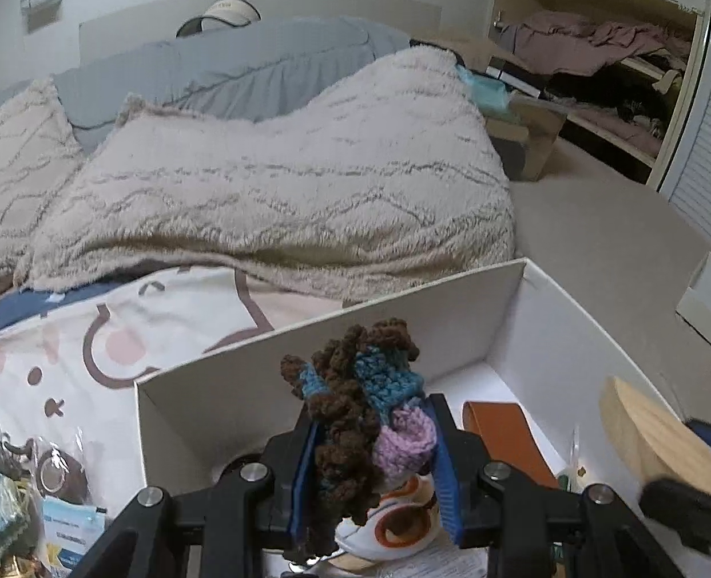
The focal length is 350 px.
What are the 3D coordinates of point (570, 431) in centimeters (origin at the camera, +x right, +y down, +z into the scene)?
(16.3, 10.6, 21.5)

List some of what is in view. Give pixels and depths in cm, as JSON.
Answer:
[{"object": "closet", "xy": [593, 72], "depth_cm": 71.0}, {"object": "bed", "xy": [273, 193], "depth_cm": 35.6}, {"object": "white box", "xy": [251, 384], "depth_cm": 18.8}]

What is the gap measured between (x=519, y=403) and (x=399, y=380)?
0.221 m

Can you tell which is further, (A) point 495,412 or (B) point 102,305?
(B) point 102,305

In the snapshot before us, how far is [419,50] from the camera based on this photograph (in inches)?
17.57

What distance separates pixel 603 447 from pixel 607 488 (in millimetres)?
187

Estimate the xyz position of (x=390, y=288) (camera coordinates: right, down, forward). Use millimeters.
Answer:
(34, -1, 342)

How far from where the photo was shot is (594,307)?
0.388 meters

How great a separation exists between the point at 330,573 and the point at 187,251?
1.036 feet

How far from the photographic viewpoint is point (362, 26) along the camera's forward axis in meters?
0.663

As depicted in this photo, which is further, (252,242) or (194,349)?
(252,242)

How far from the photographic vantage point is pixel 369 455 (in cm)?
8.9

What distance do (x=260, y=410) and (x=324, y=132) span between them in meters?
0.356

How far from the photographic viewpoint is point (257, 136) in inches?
18.40

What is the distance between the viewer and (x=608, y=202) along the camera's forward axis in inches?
24.87

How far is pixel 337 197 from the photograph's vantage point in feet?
1.129

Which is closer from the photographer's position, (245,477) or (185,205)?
(245,477)

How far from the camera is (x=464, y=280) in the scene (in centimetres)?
21.5
